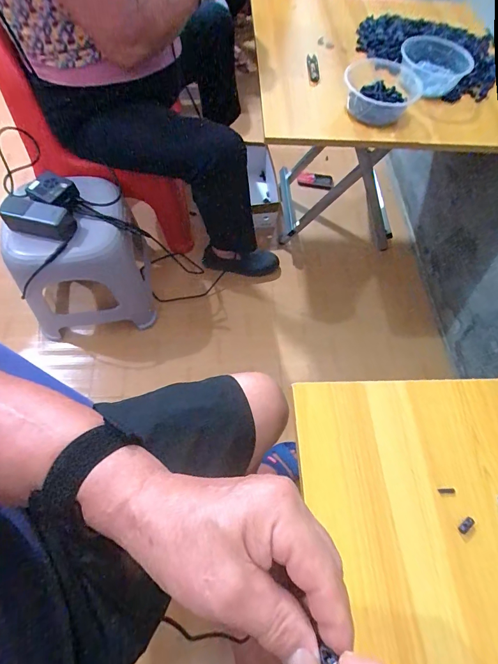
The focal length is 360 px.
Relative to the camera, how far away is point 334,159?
1332 millimetres

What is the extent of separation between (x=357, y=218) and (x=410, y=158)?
0.786 feet

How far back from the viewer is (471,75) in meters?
0.754

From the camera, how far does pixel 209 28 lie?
90.8 centimetres

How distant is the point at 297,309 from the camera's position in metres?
1.101

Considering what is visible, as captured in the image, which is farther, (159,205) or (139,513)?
(159,205)

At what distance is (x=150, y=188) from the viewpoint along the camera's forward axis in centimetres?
101.6

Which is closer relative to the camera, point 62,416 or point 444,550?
point 62,416

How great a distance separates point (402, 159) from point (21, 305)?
1.385 metres

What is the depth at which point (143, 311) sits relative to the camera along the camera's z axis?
1.037m

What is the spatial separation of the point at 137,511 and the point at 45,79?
1030 mm

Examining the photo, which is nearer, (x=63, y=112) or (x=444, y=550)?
(x=444, y=550)

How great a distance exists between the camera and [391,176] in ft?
4.220

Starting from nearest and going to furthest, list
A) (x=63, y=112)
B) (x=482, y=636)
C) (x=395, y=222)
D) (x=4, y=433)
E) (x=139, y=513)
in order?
(x=139, y=513), (x=4, y=433), (x=482, y=636), (x=63, y=112), (x=395, y=222)

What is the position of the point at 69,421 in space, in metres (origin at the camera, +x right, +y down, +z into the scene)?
(-0.113, 0.057, 0.228)

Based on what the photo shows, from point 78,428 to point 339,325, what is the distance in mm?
944

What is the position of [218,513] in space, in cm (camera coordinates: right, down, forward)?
(-1.6, 9.1, 18.0)

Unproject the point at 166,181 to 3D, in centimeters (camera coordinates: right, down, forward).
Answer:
(-22.7, -41.7, 99.5)

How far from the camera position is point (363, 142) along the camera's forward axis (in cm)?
67.2

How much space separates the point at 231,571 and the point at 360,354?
95.1 centimetres

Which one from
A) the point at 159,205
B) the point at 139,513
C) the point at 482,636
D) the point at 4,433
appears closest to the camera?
the point at 139,513

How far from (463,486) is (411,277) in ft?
3.023

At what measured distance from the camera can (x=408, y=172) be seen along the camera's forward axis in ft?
3.951
